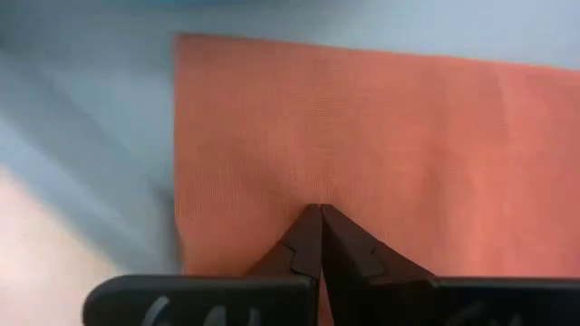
depth check: pixel [517, 85] vs pixel [350, 234], which is farther
=> Pixel [517, 85]
Give me the range from the camera to pixel [431, 143]. Report lengths in metres.
=> Approximately 0.120 m
Can you tell how far pixel [26, 173] is from the camera? Report lengths in metres.
=> Approximately 0.092 m
